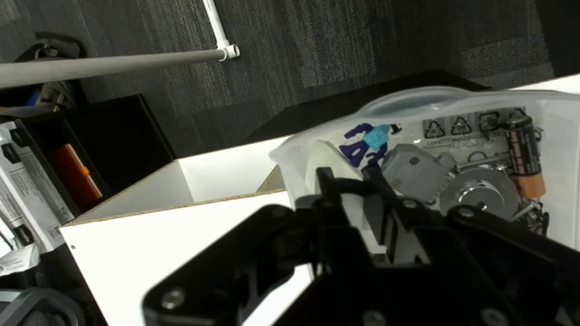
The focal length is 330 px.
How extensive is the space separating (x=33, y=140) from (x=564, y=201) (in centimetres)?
103.0

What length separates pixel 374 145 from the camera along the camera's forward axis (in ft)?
0.69

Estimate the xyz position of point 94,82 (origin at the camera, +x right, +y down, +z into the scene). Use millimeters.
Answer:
(-756, -317, 1281)

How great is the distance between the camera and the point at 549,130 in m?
0.18

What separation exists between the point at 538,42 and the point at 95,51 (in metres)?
1.46

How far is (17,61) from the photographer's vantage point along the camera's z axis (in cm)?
124.0

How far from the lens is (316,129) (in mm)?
210

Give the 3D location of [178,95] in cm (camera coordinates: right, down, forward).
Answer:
(-41.7, -25.5, 122.5)

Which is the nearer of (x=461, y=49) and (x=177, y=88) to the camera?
(x=461, y=49)

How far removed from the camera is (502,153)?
0.20 meters

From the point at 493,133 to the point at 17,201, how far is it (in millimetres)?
942

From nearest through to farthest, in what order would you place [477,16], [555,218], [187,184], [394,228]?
[394,228]
[555,218]
[187,184]
[477,16]

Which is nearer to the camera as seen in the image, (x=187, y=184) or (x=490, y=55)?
(x=187, y=184)

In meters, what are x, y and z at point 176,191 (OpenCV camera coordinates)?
(-0.245, 0.056, 0.708)

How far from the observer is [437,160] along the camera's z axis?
0.20 meters

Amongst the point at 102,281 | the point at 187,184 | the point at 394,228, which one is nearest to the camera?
the point at 394,228

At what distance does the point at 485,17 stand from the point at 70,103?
1371 millimetres

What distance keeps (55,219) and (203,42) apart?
70.2cm

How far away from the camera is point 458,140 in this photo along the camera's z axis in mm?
203

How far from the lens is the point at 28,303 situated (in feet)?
3.26

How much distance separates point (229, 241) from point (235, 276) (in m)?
0.01

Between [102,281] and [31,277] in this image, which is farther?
[31,277]

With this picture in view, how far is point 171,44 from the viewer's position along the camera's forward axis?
1169mm
